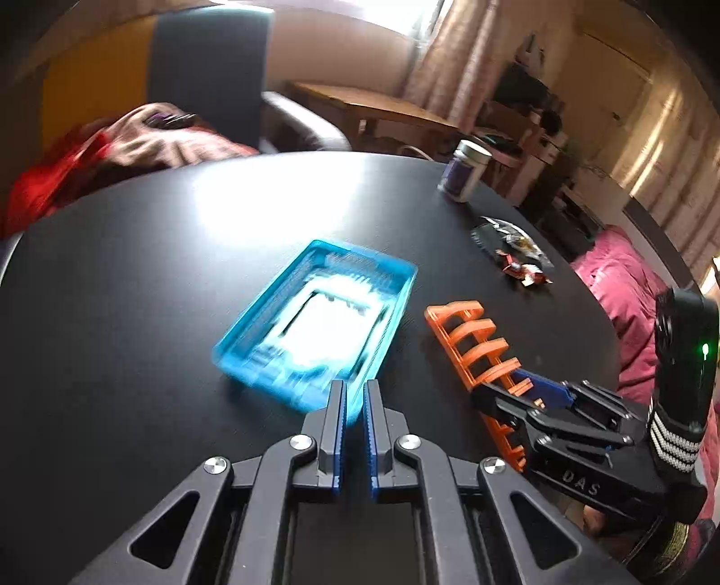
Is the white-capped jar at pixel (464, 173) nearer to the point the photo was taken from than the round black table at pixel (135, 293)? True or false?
False.

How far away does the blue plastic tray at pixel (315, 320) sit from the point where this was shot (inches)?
Approximately 7.5 inches.

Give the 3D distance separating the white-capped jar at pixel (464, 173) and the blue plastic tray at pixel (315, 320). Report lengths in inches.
Approximately 13.3 inches.

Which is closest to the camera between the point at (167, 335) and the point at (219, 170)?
The point at (167, 335).

